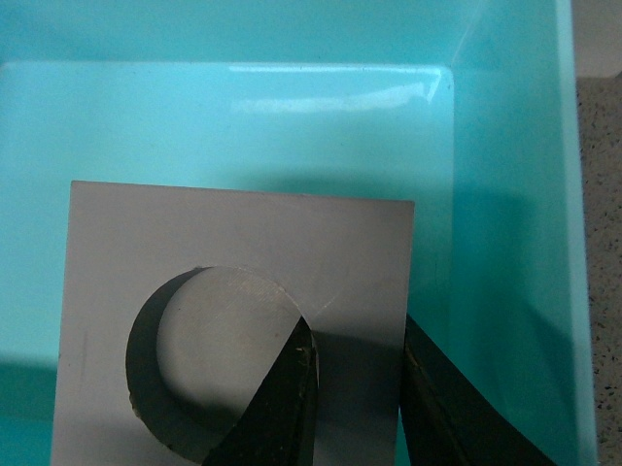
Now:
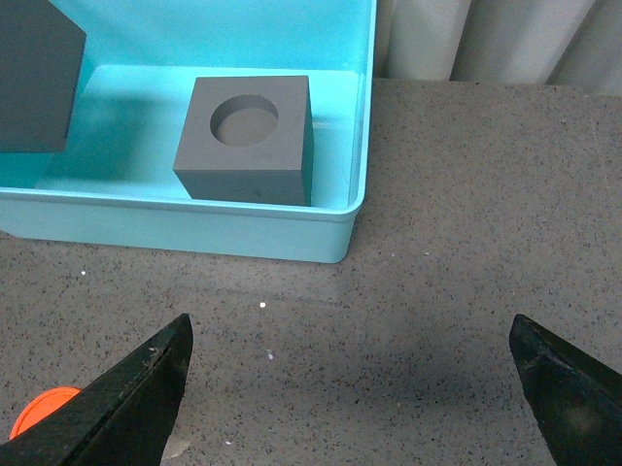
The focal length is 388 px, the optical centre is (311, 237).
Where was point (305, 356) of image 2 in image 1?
out of view
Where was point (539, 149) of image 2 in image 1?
out of view
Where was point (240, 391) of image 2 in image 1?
out of view
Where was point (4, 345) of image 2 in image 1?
out of view
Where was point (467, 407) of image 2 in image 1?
out of view
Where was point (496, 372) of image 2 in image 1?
out of view
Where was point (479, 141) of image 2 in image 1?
out of view
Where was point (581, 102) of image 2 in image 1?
out of view
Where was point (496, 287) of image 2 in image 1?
out of view
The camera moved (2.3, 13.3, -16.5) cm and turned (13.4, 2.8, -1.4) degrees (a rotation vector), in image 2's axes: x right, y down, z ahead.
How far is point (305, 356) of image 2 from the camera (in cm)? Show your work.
In image 1: out of view, so can't triangulate
Estimated depth ~ 28.3 cm
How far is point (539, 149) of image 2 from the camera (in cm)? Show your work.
In image 1: out of view, so can't triangulate
Estimated depth ~ 35.3 cm
